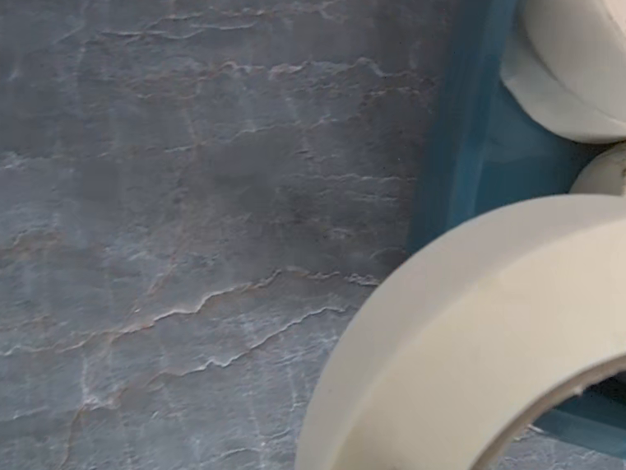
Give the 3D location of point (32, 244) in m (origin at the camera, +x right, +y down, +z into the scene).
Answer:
(-0.095, 0.003, 0.198)

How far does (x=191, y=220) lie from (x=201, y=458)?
0.271 ft

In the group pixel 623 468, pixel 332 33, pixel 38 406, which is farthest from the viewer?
pixel 623 468

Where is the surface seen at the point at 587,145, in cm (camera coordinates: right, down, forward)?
(12.9, -3.9, 24.6)

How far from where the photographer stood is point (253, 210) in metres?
0.215

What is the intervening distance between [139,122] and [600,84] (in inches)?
6.59

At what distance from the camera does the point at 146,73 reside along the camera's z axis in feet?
0.677

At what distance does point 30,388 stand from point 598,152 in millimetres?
248

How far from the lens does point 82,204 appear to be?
0.661ft

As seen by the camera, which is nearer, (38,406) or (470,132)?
(470,132)

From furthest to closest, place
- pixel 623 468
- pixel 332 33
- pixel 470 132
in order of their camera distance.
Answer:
pixel 623 468
pixel 332 33
pixel 470 132

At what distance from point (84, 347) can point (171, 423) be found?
4.0cm

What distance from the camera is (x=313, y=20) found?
221 millimetres

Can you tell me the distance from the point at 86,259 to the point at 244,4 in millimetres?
107

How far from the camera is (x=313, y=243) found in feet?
0.723

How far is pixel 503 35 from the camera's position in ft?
0.521

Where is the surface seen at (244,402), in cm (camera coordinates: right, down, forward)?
(-2.5, 5.9, 21.4)

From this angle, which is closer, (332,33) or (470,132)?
(470,132)

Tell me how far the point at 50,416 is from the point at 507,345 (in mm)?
178

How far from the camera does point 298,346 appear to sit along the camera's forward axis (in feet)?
0.716

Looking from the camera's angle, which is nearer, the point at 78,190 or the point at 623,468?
the point at 78,190

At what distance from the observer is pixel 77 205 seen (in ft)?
0.659

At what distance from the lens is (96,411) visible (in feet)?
0.664
